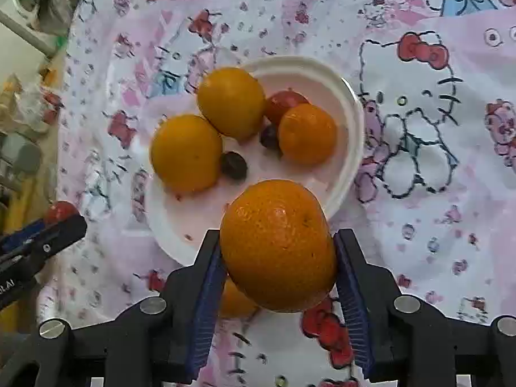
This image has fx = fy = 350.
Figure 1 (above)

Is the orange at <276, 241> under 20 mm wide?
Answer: No.
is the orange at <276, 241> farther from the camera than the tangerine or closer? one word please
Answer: Closer.
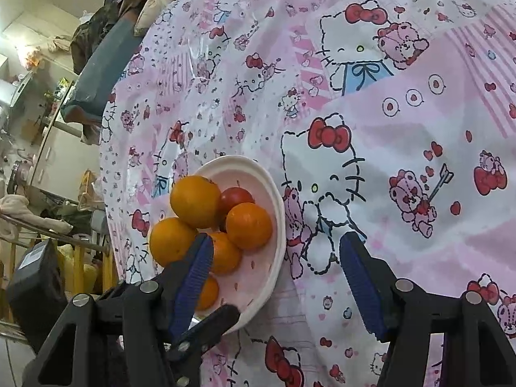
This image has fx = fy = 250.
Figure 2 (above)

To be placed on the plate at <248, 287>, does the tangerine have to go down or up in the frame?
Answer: Down.
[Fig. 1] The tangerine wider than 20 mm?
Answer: Yes.
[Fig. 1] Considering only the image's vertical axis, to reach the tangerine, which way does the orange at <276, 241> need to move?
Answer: Up.
